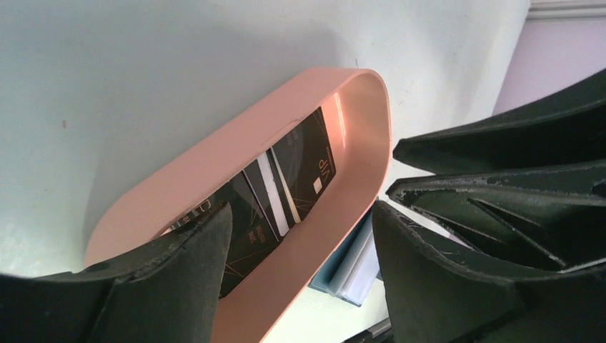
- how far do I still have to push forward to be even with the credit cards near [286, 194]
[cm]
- 3.4 centimeters
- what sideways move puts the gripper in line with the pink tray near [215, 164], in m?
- left 0.035 meters
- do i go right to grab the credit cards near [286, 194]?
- no
